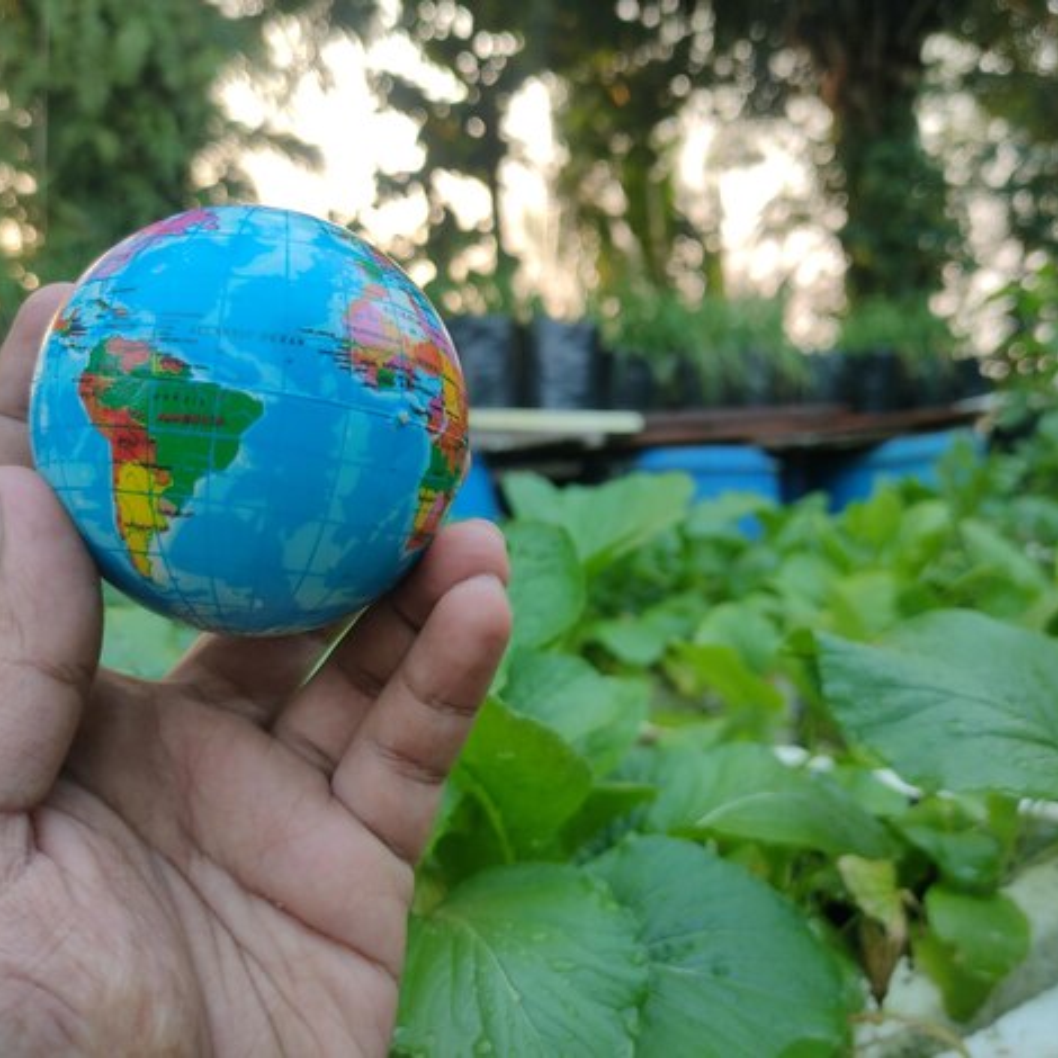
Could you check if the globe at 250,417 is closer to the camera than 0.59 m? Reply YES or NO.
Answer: YES
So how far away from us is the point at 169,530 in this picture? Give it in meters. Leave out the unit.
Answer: 0.314
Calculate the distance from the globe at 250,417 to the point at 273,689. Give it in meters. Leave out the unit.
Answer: 0.067
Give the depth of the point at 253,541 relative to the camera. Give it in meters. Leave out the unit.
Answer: 0.313
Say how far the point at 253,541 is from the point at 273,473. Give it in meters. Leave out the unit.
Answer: 0.012
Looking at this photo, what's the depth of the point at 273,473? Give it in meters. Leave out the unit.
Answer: 0.311
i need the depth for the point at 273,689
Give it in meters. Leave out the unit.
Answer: 0.356
